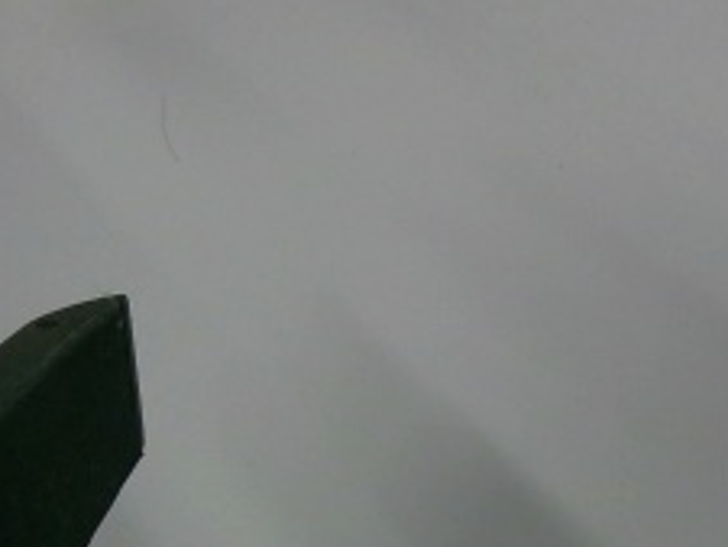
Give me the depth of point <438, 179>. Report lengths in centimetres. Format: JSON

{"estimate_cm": 20.0}

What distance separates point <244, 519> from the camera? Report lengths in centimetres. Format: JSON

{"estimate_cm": 14.7}

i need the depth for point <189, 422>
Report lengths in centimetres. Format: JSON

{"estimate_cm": 16.1}

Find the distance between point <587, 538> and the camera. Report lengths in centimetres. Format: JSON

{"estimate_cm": 14.1}

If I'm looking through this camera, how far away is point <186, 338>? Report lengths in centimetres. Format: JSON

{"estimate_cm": 17.4}

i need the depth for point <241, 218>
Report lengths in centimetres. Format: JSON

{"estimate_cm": 19.5}

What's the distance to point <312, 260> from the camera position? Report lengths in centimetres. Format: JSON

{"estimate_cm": 18.5}

